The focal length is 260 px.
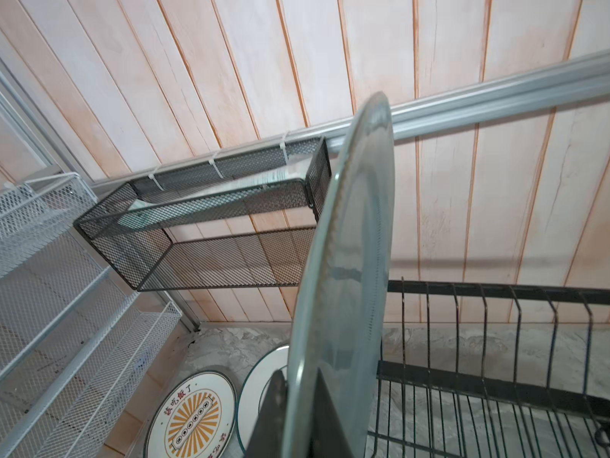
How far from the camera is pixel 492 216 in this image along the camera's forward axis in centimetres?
38.8

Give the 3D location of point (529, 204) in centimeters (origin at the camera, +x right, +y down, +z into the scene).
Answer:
(31.0, -3.2, 36.8)

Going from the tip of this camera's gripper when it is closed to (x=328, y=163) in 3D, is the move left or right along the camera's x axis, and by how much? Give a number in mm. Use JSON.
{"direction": "right", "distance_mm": 34}

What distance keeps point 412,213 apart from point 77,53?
530 mm

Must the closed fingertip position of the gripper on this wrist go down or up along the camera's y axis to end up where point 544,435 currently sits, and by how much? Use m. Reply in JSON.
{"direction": "down", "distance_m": 0.200}

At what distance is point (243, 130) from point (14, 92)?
0.352 metres

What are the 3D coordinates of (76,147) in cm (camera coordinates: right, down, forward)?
(-39.9, -13.3, 43.5)

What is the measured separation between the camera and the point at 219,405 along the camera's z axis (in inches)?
18.66

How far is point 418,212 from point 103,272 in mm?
486

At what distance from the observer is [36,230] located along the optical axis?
30.1 cm

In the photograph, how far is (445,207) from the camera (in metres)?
0.393

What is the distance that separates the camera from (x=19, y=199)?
0.366 meters

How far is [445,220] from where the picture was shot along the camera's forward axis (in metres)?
0.404

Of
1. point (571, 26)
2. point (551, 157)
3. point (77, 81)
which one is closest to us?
point (571, 26)

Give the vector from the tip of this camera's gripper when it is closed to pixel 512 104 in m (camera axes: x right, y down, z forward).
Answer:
(0.215, -0.171, 0.180)

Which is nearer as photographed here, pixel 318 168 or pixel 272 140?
pixel 318 168

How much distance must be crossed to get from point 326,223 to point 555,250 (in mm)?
482

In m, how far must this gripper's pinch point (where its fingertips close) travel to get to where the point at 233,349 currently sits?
0.545

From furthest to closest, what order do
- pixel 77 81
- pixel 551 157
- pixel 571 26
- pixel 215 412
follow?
pixel 215 412 > pixel 77 81 > pixel 551 157 > pixel 571 26

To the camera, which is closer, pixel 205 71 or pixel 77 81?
pixel 205 71

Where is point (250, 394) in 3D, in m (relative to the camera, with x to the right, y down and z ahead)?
(-0.103, 0.293, 0.474)

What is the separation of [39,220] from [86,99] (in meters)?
0.195

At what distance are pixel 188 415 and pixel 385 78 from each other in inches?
24.19

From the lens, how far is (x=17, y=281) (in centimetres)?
37.4

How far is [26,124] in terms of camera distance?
1.273 feet

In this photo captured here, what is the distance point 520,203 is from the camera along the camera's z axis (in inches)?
14.56

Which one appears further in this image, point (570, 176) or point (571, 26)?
point (570, 176)
